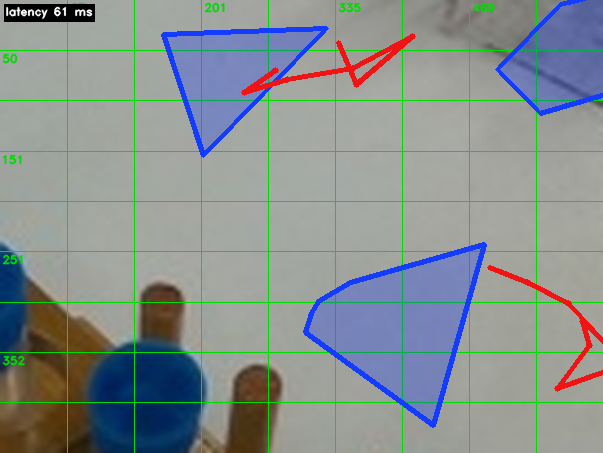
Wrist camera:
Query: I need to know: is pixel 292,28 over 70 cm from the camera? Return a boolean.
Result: false
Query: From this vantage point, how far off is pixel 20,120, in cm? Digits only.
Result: 34.2
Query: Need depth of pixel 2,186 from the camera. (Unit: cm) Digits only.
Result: 32.0
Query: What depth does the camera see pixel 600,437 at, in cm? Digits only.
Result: 28.0
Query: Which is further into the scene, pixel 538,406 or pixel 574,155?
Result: pixel 574,155
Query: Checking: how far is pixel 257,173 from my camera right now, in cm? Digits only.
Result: 33.7
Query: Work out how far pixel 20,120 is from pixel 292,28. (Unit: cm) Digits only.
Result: 12.0
